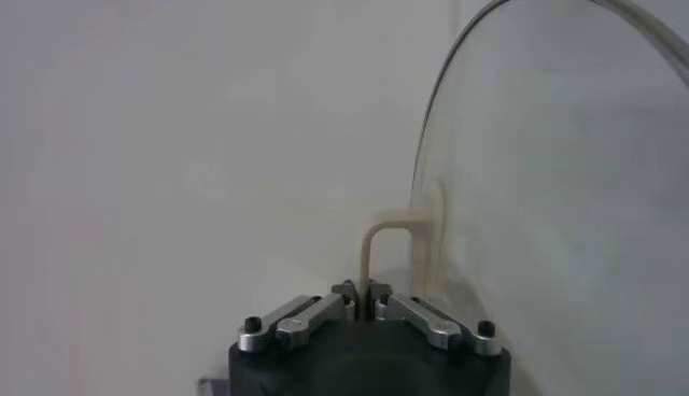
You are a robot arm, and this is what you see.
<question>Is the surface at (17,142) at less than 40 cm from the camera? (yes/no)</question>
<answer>no</answer>
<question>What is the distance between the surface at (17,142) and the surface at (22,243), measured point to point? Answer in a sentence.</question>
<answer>The 3D distance between the surface at (17,142) and the surface at (22,243) comes to 16.6 cm.</answer>
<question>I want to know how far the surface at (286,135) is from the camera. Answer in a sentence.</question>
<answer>The distance between the camera and the surface at (286,135) comes out to 51.5 cm.</answer>
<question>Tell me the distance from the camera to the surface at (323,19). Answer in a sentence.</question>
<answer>The z-distance from the camera to the surface at (323,19) is 46.2 cm.</answer>
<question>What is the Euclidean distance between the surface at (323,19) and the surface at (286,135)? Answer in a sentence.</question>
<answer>The surface at (323,19) and the surface at (286,135) are 16.1 cm apart.</answer>
